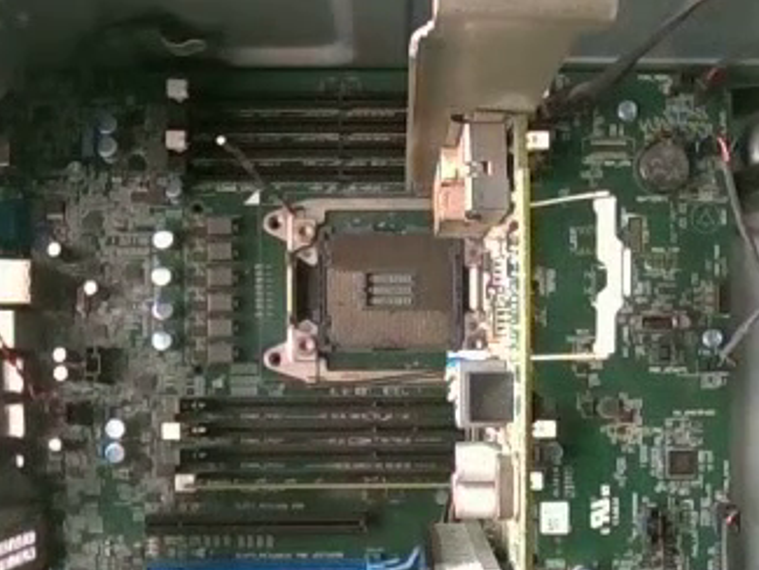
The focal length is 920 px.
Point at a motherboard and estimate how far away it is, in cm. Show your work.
Pixel: (274, 356)
Opposite edges: (35, 445), (726, 407)
Size in pixels = √((726 - 35)² + (445 - 407)²) = 692 px
Actual size ≈ 28.8 cm
Depth = focal length × actual size / size in pixels = 920 × 28.8 / 692 = 38.3 cm
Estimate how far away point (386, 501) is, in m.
0.382
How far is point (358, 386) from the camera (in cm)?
38.2
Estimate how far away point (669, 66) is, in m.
0.380
